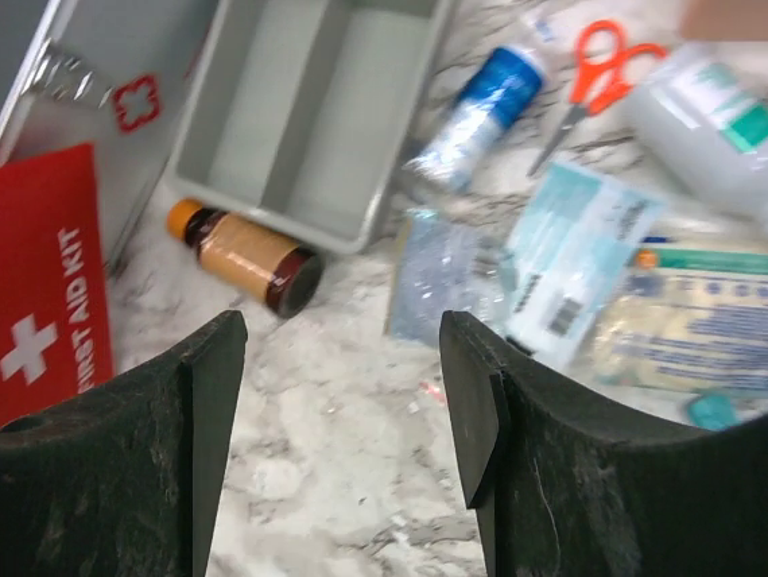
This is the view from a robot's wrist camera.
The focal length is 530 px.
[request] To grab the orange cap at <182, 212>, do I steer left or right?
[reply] Left for the orange cap at <182, 212>.
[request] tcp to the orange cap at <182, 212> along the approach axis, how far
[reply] About 150 millimetres, forward only.
